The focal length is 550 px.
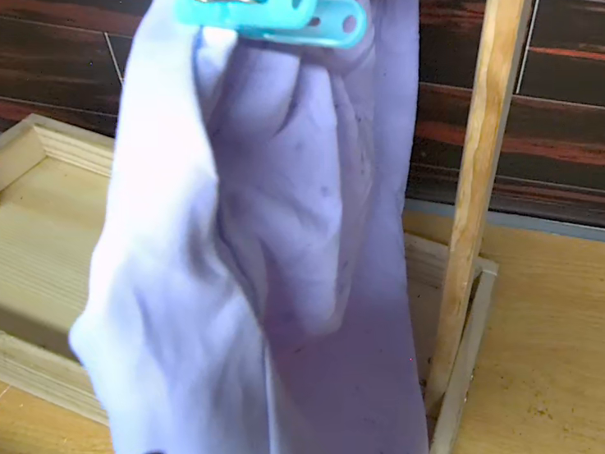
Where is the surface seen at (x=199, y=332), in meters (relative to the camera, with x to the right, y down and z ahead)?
(-0.023, 0.023, 0.148)

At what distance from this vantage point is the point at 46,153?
0.74 meters

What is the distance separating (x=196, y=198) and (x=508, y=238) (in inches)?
21.65

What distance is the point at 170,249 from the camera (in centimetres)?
14.0

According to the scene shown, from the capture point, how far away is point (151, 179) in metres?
0.14

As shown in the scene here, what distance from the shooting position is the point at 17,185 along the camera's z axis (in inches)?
28.34

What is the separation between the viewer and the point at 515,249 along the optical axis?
609 mm

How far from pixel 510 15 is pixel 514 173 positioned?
16.30 inches

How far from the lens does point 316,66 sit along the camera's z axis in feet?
0.67

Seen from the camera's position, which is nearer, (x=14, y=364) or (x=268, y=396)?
(x=268, y=396)

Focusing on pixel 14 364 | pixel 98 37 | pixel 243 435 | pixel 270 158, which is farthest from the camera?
pixel 98 37

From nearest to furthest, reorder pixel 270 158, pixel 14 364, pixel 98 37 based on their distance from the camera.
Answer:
1. pixel 270 158
2. pixel 14 364
3. pixel 98 37

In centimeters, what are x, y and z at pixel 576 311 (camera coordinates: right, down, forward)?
(29.0, 8.5, 54.6)

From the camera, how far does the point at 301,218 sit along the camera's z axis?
0.21m

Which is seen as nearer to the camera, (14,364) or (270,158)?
(270,158)

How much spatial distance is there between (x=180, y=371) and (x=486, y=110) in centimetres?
18.9

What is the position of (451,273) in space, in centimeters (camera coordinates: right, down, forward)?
(9.9, 2.8, 35.5)

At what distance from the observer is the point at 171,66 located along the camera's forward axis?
152 mm

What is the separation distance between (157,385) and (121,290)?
2.4cm

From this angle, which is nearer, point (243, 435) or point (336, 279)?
point (243, 435)

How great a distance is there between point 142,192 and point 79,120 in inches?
26.94

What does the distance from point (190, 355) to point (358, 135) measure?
13.9cm

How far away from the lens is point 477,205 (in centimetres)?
30.9
